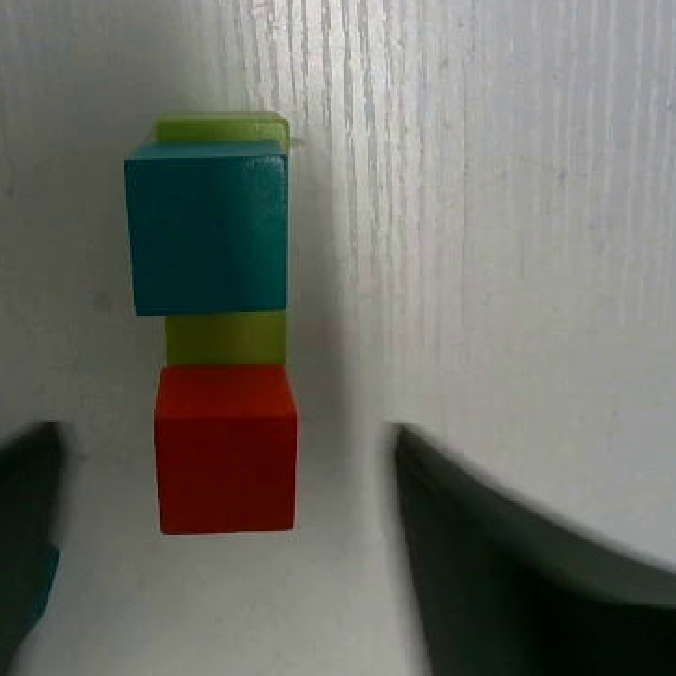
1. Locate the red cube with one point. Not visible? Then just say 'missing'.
[223, 454]
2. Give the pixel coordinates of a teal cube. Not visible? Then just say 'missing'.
[205, 225]
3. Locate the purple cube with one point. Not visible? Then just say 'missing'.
missing
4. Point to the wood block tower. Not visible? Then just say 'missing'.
[221, 259]
